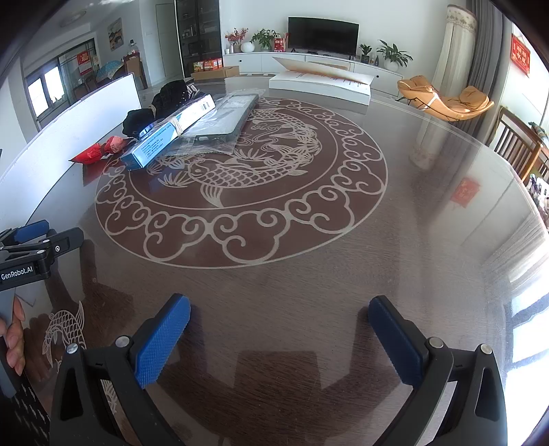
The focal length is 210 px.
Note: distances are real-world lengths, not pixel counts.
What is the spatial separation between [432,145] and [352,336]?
319 millimetres

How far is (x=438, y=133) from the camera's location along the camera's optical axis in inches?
11.30

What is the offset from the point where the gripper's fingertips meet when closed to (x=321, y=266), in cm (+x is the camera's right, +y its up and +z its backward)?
(2.6, 1.7, -0.1)

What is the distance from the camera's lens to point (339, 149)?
21.2 centimetres

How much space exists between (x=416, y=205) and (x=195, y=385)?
0.715ft

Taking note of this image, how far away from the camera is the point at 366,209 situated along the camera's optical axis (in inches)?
6.27

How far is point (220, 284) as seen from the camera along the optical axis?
0.122 metres

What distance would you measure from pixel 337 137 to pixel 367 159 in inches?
1.99

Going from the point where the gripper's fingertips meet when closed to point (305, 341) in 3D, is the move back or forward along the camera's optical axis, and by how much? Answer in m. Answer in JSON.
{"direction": "back", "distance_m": 0.026}

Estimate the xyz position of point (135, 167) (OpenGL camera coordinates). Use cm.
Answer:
(-15.6, 7.4, -18.4)

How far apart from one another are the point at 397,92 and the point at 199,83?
101.00 inches

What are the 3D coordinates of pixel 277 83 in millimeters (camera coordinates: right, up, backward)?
(-1, 310, -351)

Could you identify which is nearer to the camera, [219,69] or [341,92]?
[341,92]

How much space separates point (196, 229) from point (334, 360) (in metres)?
0.125

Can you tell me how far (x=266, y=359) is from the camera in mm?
97

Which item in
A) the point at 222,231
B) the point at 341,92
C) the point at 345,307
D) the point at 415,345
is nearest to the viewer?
the point at 415,345

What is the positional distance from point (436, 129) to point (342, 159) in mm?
312

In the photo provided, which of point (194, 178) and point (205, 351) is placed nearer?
point (205, 351)

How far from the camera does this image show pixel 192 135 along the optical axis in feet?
0.689

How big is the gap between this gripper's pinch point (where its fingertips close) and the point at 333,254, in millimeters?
43

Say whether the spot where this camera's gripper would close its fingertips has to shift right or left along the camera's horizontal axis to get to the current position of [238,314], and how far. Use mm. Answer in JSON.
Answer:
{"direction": "left", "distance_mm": 23}

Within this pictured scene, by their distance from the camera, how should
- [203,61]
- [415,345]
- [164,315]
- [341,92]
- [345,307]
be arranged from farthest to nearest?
[203,61] > [341,92] > [345,307] > [164,315] > [415,345]

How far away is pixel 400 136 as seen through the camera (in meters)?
0.250

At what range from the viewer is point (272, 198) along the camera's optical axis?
0.165 meters

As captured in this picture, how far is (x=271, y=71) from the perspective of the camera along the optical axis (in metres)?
2.200

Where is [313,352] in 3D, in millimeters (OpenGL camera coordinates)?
(19, -62, -99)
